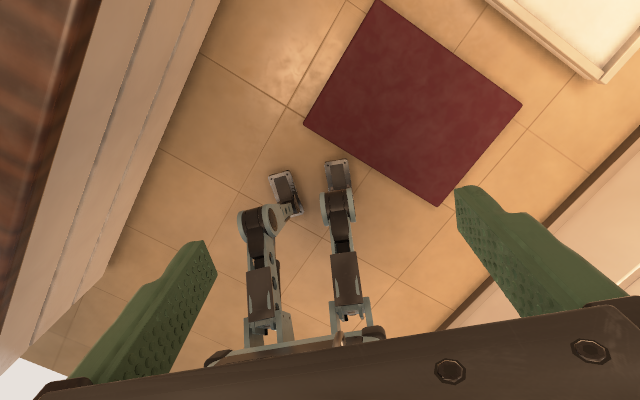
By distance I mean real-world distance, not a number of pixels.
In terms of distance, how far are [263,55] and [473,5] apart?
2.340 ft

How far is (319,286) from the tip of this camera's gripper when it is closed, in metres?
1.466

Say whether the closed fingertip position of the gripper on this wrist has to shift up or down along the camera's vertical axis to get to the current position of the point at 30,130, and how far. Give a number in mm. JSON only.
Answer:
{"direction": "up", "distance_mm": 97}

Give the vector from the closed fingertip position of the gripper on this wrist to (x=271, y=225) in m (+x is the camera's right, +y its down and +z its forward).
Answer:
(-0.134, 0.053, 0.762)

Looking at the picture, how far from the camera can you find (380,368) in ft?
0.187

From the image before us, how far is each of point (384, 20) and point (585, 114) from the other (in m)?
0.810

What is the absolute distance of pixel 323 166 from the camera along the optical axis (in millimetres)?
1339

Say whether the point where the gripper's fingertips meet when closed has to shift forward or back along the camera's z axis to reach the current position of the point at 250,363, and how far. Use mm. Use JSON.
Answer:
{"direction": "back", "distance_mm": 87}

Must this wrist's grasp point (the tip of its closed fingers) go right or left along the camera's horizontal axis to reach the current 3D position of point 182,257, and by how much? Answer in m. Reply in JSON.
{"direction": "left", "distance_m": 0.061}

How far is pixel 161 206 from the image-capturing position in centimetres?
142.7

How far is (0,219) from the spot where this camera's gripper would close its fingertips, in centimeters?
52.1

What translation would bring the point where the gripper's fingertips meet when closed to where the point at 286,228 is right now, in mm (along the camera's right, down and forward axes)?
(-147, 106, 1300)

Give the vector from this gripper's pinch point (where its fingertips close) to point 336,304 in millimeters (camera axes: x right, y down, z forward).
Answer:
(34, 221, 619)

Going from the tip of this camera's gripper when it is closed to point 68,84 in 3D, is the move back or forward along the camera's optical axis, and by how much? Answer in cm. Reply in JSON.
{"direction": "forward", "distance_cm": 24.4}

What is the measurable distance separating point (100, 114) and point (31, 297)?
0.570 metres

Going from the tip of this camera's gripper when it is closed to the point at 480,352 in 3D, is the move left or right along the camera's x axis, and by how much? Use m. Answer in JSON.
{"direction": "right", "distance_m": 0.022}

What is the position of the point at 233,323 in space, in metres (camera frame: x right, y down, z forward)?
(-0.424, 0.606, 1.669)

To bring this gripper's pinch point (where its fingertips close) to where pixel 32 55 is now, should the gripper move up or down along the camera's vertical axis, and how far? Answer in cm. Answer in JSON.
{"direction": "up", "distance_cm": 17.2}

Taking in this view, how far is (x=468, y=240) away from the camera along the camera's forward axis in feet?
0.442

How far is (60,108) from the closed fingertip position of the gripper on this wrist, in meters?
0.422
